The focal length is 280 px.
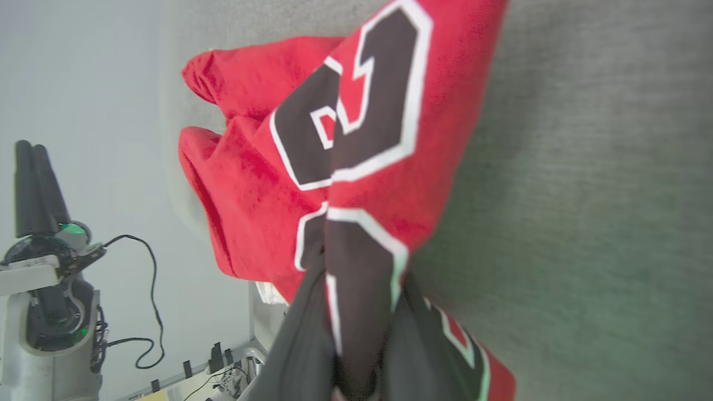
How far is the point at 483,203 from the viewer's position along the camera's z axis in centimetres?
9.9

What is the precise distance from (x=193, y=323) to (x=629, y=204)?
1106mm

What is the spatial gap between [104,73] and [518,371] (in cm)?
90.1

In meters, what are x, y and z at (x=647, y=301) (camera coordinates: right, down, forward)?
(0.082, 0.029, 0.072)

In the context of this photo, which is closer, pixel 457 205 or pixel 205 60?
pixel 457 205

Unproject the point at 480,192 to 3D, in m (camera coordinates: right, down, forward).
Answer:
(0.045, -0.002, 0.098)

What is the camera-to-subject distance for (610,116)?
71 millimetres

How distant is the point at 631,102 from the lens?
6.7cm

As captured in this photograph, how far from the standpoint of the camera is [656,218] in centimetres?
6.8

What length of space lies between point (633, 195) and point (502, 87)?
0.047 m

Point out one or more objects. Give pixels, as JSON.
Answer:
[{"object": "garment", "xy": [251, 184]}]

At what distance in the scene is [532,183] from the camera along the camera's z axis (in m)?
0.087

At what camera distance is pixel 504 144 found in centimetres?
9.0

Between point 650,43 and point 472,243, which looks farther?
point 472,243

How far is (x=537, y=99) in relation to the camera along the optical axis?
8.1cm

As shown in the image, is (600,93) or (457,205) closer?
(600,93)

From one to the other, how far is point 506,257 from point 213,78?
6.80 inches

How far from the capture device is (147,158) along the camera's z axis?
67.9 cm
